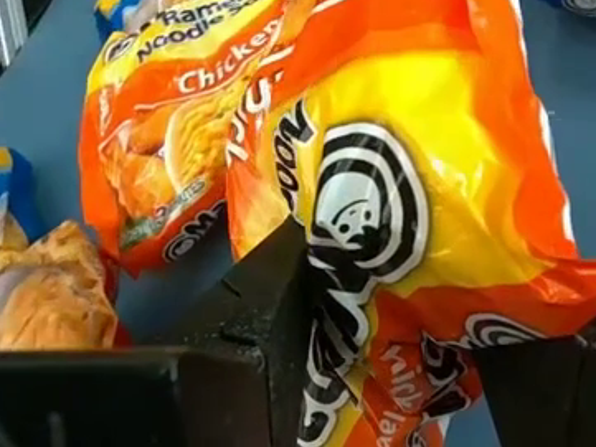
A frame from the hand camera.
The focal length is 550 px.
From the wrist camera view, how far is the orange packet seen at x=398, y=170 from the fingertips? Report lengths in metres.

0.040m.

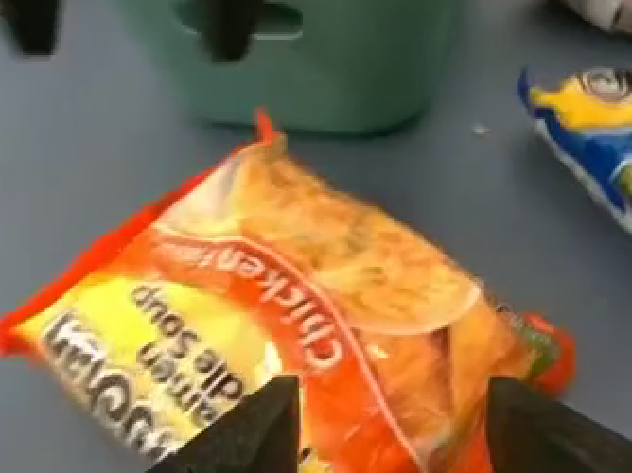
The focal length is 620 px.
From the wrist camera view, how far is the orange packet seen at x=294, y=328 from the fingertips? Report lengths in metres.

0.056m.

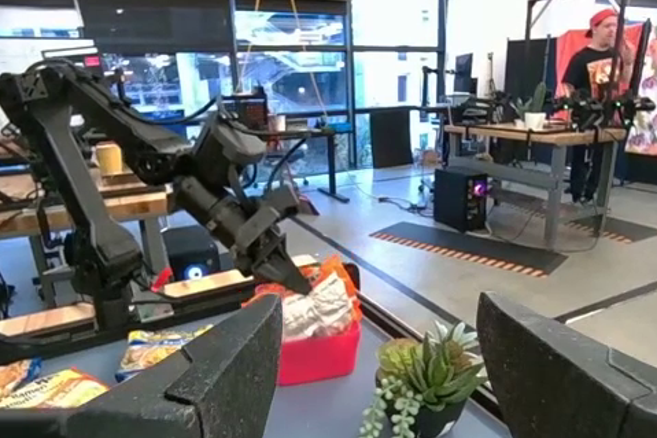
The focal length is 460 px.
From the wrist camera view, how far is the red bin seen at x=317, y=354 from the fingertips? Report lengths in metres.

0.435m.

